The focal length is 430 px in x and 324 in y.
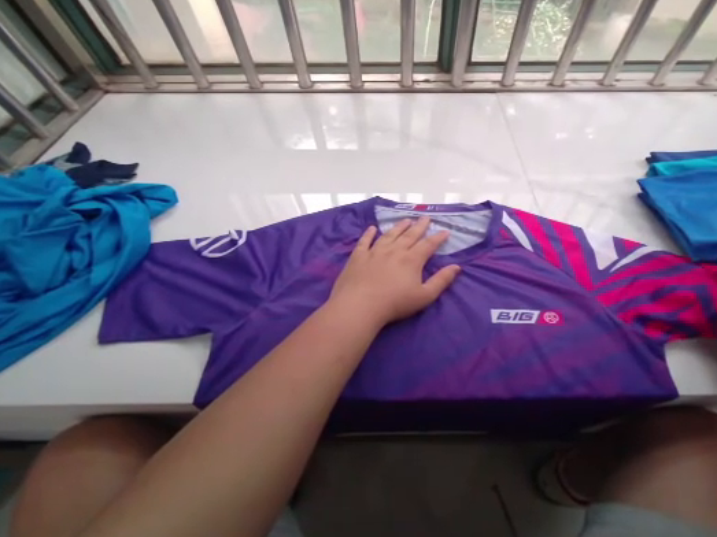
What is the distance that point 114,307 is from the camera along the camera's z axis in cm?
55.2

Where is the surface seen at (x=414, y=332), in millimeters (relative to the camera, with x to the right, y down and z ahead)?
(64, 87, 506)

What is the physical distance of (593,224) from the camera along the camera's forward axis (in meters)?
0.557

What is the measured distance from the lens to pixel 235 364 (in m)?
0.506

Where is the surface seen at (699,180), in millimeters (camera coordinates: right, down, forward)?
(452, -147, 499)

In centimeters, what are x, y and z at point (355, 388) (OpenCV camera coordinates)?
(0.2, 14.8, 48.5)

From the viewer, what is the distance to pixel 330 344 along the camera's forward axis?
401 millimetres

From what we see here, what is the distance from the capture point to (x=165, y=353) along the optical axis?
521 millimetres

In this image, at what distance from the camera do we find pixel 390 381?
48.1 cm

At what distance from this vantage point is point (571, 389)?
45.8 centimetres

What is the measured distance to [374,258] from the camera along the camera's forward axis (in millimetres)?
510

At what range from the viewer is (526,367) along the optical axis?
473mm
